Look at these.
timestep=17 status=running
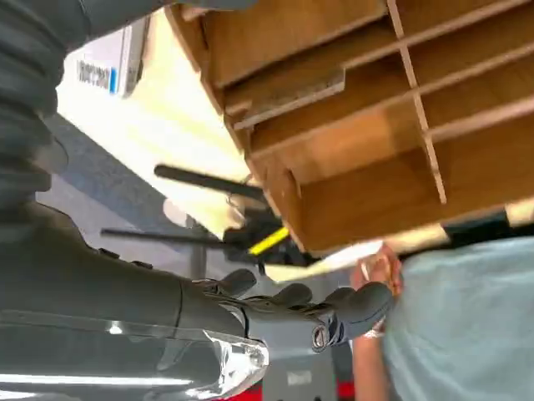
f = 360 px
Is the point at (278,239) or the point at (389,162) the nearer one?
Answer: The point at (389,162) is the nearer one.
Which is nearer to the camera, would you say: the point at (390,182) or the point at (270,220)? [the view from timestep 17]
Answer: the point at (390,182)
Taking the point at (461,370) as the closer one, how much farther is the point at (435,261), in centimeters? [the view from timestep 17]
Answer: Around 7.0cm, I think.
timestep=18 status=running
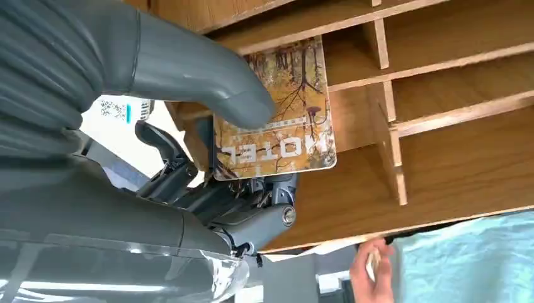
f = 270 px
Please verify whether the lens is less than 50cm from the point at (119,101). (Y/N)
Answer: Y
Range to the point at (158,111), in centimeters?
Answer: 25.8cm or so.
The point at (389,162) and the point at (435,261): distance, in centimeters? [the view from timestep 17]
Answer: About 29.7cm.
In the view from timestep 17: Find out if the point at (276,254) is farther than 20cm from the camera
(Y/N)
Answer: Y
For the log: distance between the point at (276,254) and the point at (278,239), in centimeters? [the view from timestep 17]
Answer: Estimated: 5.1cm.
